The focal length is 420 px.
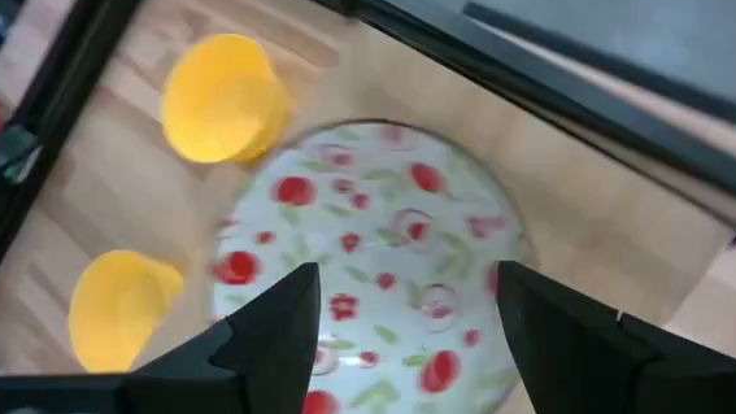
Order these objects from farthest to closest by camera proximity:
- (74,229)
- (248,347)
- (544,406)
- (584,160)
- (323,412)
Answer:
(74,229)
(584,160)
(323,412)
(544,406)
(248,347)

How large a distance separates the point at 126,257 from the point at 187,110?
149mm

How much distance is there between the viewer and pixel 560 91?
0.502 ft

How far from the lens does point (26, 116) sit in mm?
507

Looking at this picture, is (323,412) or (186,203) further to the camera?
(186,203)

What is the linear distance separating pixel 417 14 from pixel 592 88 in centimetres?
7.5

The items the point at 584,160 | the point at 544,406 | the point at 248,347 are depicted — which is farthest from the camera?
the point at 584,160

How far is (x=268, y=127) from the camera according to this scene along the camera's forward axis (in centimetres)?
37.9

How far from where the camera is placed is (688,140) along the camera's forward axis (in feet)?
0.456

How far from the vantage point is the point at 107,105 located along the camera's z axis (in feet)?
1.614

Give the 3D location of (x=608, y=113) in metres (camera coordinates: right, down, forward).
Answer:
(0.085, -0.033, 0.147)

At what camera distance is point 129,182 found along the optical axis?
46.4 cm

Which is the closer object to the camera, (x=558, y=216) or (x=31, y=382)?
(x=31, y=382)

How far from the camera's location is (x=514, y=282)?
10.1cm

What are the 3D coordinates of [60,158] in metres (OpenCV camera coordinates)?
(-0.364, -0.057, 0.507)

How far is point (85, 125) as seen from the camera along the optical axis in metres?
0.500

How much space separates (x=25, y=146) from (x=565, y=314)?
60.2 centimetres

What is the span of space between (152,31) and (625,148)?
1.646 ft

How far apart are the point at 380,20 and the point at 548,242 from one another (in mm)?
135

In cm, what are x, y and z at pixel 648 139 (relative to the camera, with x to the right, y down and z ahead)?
(9.7, -2.3, 14.2)

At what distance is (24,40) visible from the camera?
558 millimetres

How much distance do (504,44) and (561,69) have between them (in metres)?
0.024

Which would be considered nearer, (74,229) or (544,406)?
(544,406)
